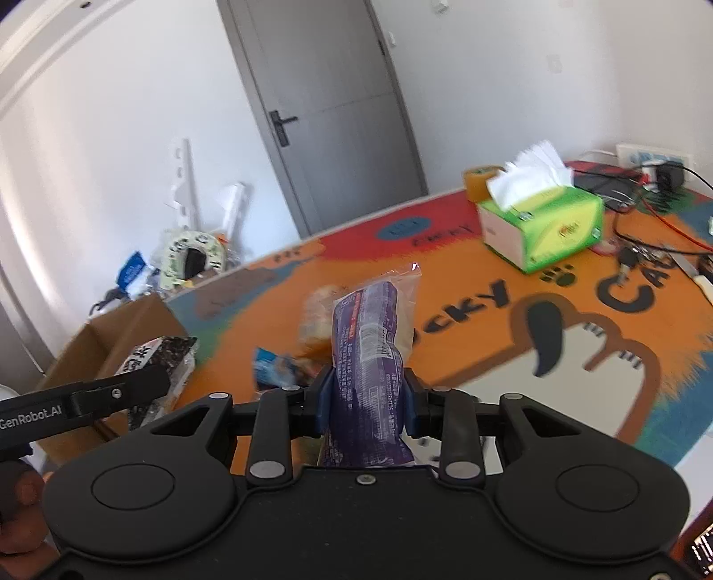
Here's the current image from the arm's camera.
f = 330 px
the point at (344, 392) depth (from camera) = 11.9 centimeters
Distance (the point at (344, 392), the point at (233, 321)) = 37.0 centimeters
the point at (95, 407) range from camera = 10.6 centimeters
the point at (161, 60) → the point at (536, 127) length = 198.7 centimeters
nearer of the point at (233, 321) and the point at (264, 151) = the point at (233, 321)
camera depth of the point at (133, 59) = 125.1 centimeters
